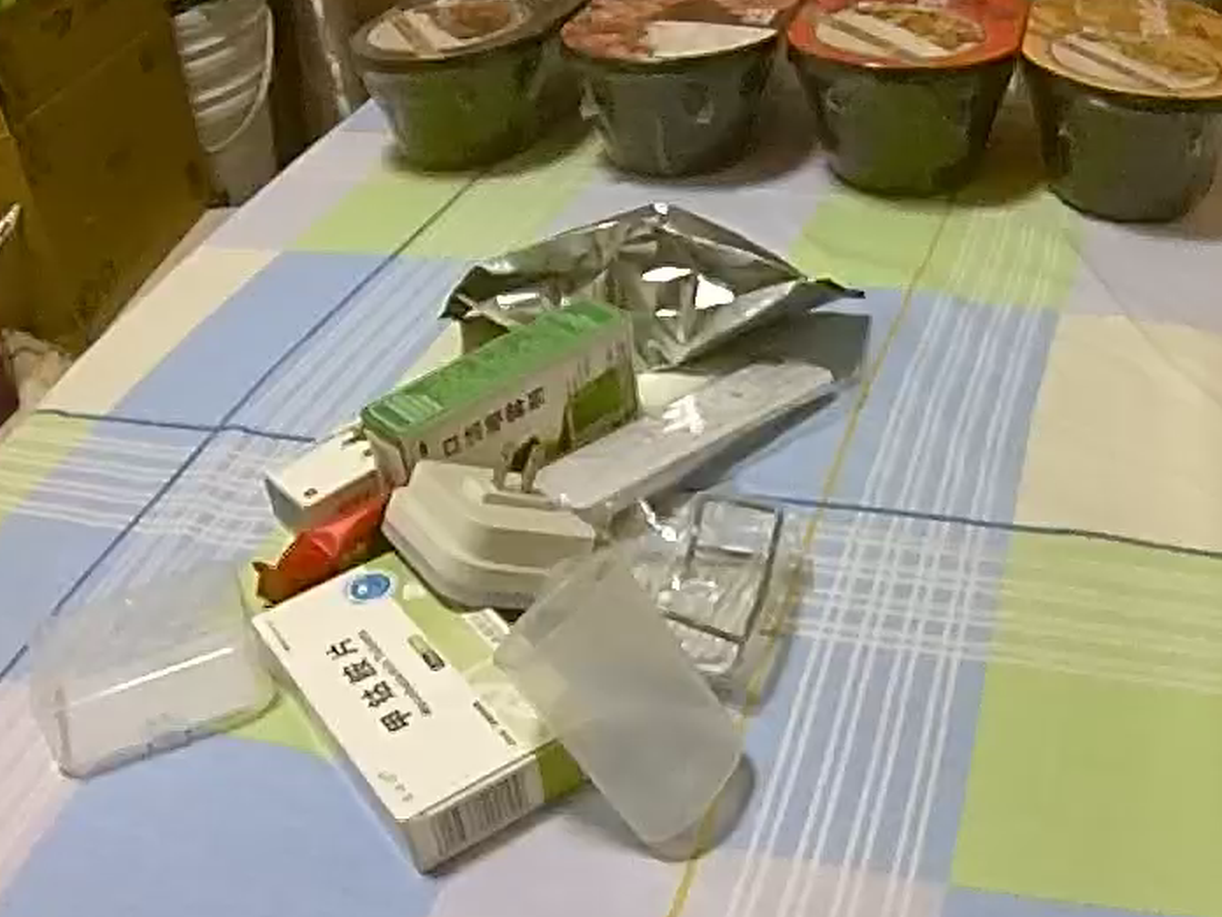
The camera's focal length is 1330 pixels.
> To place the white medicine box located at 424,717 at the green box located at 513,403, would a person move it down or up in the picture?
Up
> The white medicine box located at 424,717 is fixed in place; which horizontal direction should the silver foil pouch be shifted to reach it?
Left
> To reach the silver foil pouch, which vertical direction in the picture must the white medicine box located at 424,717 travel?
Up
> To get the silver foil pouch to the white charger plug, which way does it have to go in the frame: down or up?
Down
